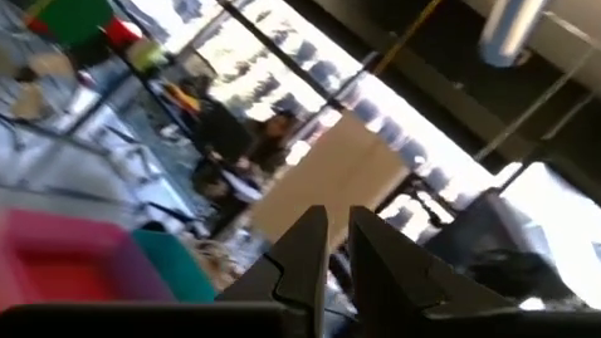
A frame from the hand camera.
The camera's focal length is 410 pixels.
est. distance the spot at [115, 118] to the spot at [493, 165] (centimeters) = 340.9
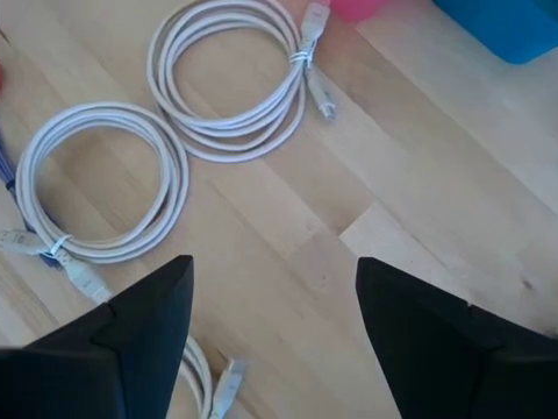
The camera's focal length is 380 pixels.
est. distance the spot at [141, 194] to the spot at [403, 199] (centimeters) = 23.1
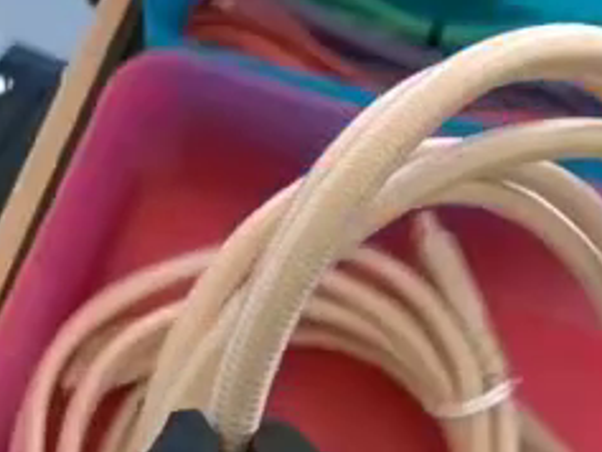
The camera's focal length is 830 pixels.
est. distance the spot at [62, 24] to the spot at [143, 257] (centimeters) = 124.0
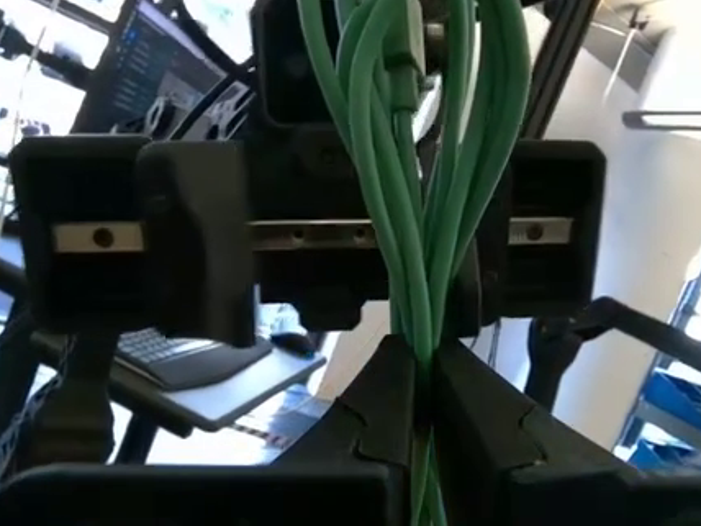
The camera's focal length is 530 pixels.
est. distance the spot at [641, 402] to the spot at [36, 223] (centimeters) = 408.2
